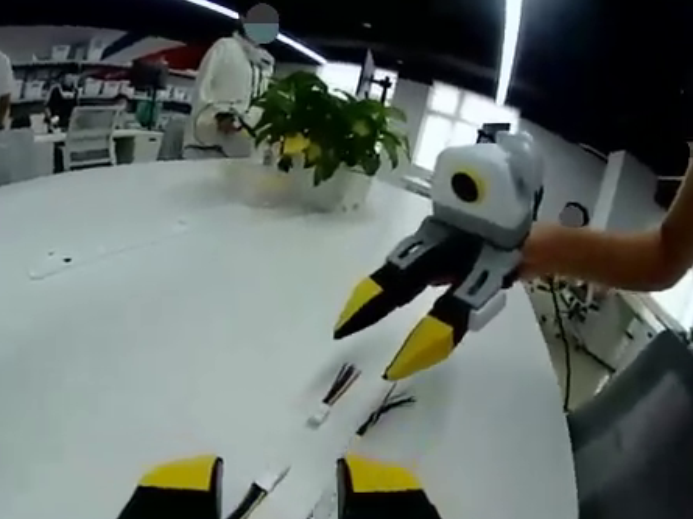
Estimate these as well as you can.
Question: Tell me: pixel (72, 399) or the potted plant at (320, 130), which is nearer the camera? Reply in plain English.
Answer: When pixel (72, 399) and the potted plant at (320, 130) are compared by distance to the camera, the closer is pixel (72, 399).

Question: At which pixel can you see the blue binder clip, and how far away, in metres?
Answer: This photo doesn't show any blue binder clip.

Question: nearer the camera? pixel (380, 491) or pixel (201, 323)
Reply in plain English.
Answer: The nearer to the camera, of pixel (380, 491) and pixel (201, 323), is pixel (380, 491).

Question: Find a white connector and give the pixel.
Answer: (265, 487)

